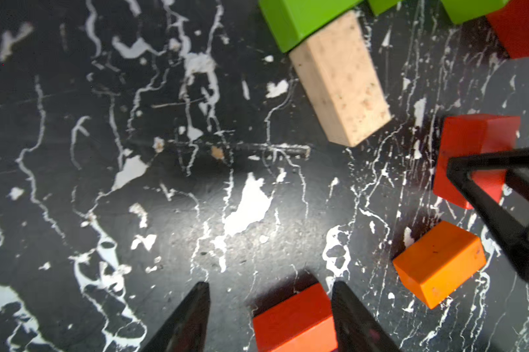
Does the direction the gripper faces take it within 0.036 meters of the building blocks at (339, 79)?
No

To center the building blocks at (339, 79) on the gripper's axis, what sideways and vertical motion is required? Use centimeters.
Right: 3.4 centimeters, up: 7.6 centimeters

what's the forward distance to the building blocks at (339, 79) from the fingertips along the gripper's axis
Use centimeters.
About 6.0 centimeters

